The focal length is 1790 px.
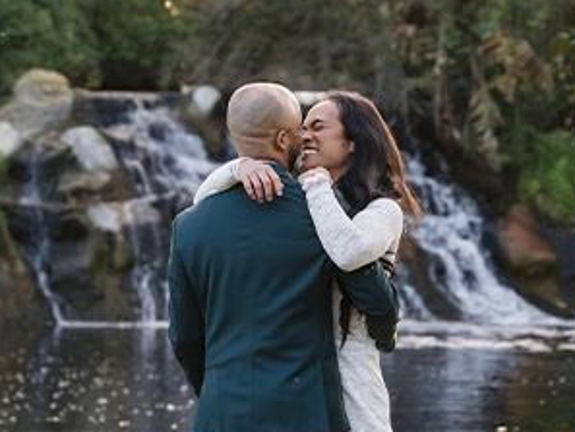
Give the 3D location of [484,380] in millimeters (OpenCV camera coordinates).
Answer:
(2111, 1763, 19472)

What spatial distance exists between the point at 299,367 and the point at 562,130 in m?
29.0

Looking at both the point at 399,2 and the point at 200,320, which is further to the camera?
the point at 399,2

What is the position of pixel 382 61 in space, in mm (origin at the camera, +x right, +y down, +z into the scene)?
(1655, -2713, 31451)

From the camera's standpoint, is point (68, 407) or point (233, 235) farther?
point (68, 407)

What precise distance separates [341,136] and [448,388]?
13.6 meters

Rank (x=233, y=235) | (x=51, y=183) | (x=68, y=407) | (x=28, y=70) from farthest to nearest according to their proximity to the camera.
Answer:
1. (x=28, y=70)
2. (x=51, y=183)
3. (x=68, y=407)
4. (x=233, y=235)

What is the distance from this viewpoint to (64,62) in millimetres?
37322

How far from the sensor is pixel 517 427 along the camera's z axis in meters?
15.8

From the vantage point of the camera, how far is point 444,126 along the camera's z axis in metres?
31.4

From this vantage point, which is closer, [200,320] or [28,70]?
[200,320]

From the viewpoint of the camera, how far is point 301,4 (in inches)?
1276

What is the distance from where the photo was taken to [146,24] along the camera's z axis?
40197mm

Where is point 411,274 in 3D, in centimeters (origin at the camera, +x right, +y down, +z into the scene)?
(196, 92, 2863)

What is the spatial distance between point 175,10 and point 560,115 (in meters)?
10.1

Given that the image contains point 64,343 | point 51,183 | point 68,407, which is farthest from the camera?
point 51,183

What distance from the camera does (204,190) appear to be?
5.23 meters

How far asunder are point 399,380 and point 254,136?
47.7ft

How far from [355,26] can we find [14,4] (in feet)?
25.1

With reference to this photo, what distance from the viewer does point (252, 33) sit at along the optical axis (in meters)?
32.5

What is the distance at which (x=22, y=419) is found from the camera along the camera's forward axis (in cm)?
1608

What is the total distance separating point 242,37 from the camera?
32.5m

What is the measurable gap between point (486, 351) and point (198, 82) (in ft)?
37.9
